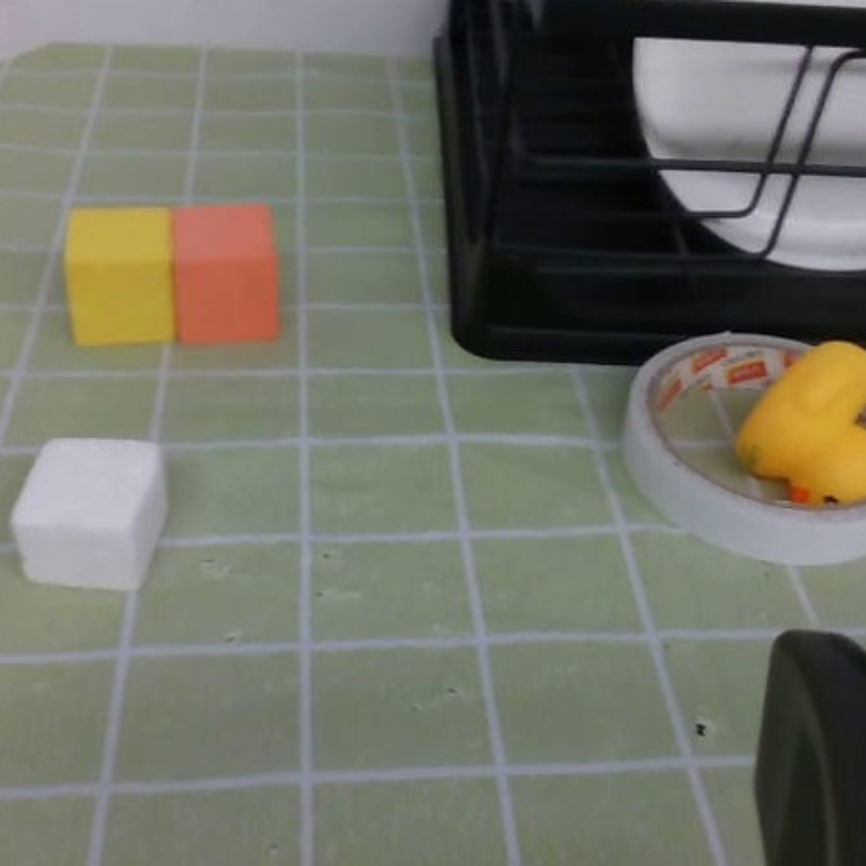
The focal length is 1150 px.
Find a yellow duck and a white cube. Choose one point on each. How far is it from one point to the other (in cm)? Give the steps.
Yellow duck: at (815, 425), depth ≈ 37.0 cm
White cube: at (90, 513), depth ≈ 33.1 cm
Difference across the image ≈ 22.2 cm
Depth difference = 37.0 - 33.1 = 3.9 cm
Total distance = √(difference across the image² + depth difference²) = √(22.2² + 3.9²) = 22.5 cm
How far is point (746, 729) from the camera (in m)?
0.319
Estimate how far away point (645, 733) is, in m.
0.316
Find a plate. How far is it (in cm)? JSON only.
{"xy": [796, 138], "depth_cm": 44.9}
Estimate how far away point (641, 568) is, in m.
0.363
